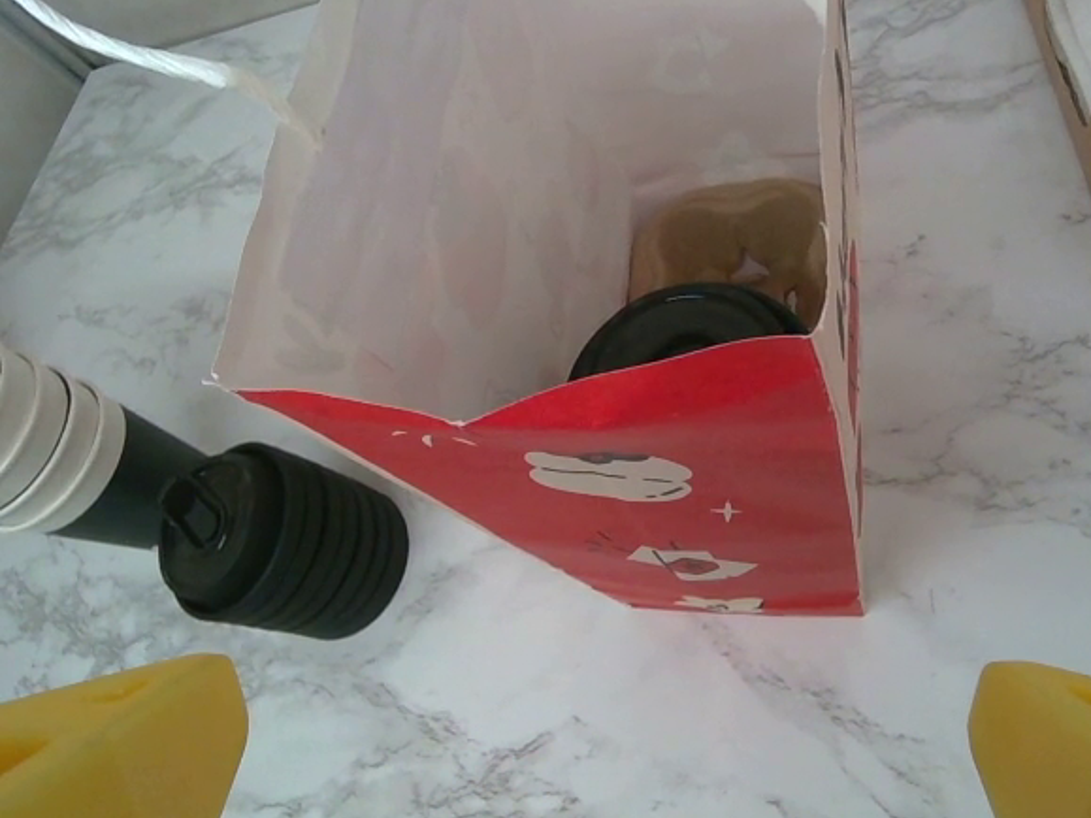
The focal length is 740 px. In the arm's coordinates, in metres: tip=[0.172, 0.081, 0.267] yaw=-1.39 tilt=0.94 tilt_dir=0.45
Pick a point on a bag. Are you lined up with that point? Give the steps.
Bag: at (513, 106)
Spot straight below the gripper: (815, 754)
Gap right in the picture ≈ -0.063 m
Gap up in the picture ≈ 0.209 m
Picture right, in the arm's axes = (cos(yaw), sin(yaw)) = (cos(-1.39), sin(-1.39)) = (0.180, -0.984)
Picture up, in the arm's axes = (-sin(yaw), cos(yaw)) = (0.984, 0.180)
Move = gap right · picture right + gap up · picture up = -0.063 · (0.180, -0.984) + 0.209 · (0.984, 0.180) = (0.194, 0.100) m
Goal = tip + move = (0.172, 0.081) + (0.194, 0.100) = (0.366, 0.181) m
Distance to move = √(0.194² + 0.100²) = 0.218 m
Lined up (within 0.02 m)? 0.218 ≥ 0.02, so no
